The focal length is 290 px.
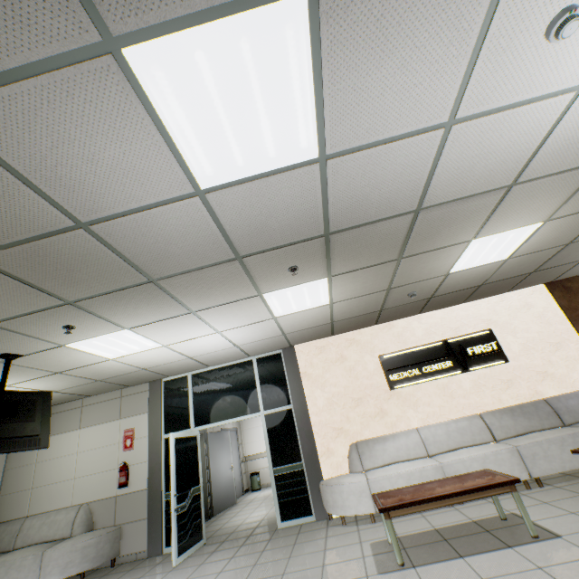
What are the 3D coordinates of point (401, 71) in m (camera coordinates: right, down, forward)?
(0.69, -1.35, 1.80)

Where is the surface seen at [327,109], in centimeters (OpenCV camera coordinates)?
(25, -119, 191)

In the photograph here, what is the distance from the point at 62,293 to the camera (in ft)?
10.2

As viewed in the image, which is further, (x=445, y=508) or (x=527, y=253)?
(x=527, y=253)

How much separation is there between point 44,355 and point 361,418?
5.65 meters

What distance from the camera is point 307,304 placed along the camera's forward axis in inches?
187

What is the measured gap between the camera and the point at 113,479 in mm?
6184

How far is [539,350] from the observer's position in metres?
5.96

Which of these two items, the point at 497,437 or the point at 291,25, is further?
the point at 497,437

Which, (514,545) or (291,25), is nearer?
(291,25)

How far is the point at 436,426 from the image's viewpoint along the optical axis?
552cm

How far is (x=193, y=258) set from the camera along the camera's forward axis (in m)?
3.04

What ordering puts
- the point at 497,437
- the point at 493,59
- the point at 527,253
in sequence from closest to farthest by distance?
the point at 493,59 < the point at 527,253 < the point at 497,437

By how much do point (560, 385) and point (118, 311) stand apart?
787cm

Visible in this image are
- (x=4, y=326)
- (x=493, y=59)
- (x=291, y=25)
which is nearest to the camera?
(x=291, y=25)

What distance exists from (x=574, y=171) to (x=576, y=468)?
4.40 meters

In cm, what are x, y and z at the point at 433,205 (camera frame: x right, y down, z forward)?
(155, -90, 311)

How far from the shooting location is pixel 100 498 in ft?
19.9

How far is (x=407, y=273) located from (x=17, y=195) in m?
4.49

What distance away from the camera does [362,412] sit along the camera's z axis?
5.97m

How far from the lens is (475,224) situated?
11.9 ft

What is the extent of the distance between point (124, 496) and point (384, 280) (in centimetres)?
678

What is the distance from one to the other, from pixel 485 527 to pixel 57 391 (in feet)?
25.6
